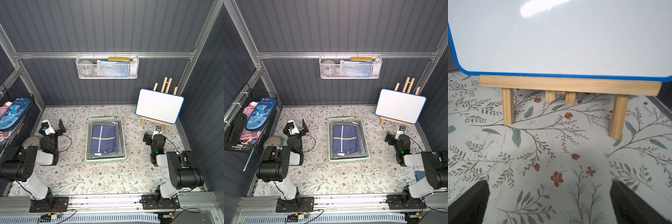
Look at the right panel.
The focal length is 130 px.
What is the Euclidean distance from the gripper fingertips to the whiteboard @ column 571, row 40 in cm? Round it. Reply in plain English. From the fingertips, the distance to the whiteboard @ column 571, row 40 comes to 13cm.
